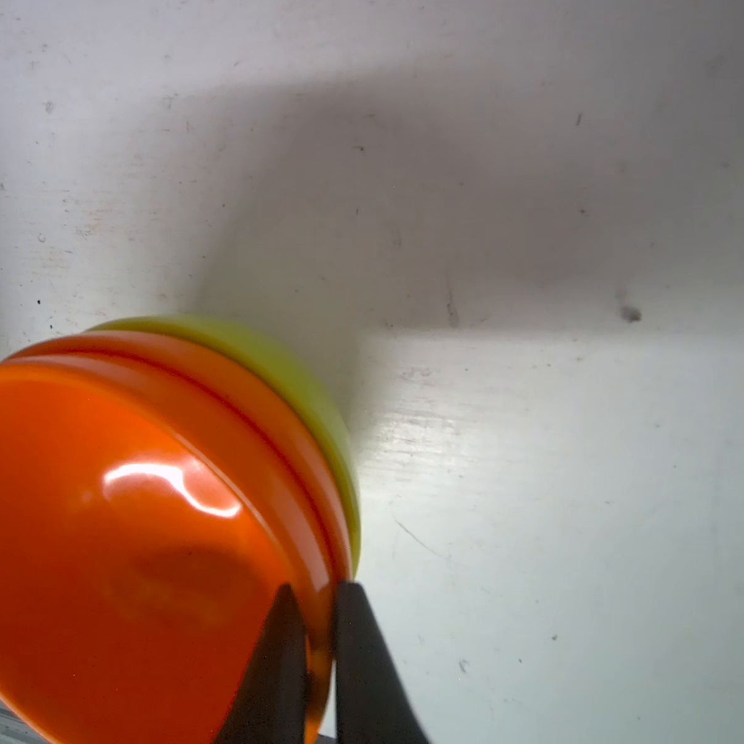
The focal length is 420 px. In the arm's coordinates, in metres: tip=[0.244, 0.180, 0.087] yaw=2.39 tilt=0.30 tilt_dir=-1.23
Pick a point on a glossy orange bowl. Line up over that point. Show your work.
Glossy orange bowl: pixel (103, 564)
Spot straight below the gripper: (319, 606)
Error right in the picture ≈ -0.075 m
Error up in the picture ≈ -0.019 m (as if seen from straight overhead; perspective puts the point's pixel above the landing spot)
Picture right, in the arm's axes = (cos(yaw), sin(yaw)) = (cos(2.39), sin(2.39)) = (-0.731, 0.683)
Picture up, in the arm's axes = (-sin(yaw), cos(yaw)) = (-0.683, -0.731)
Move = error right · picture right + error up · picture up = -0.075 · (-0.731, 0.683) + (-0.019) · (-0.683, -0.731) = (0.068, -0.037) m
New position = tip + move = (0.244, 0.180) + (0.068, -0.037) = (0.312, 0.143) m
Distance to move = √(0.068² + (-0.037)²) = 0.077 m
Lined up already (within 0.02 m)? 0.077 ≥ 0.02, so no
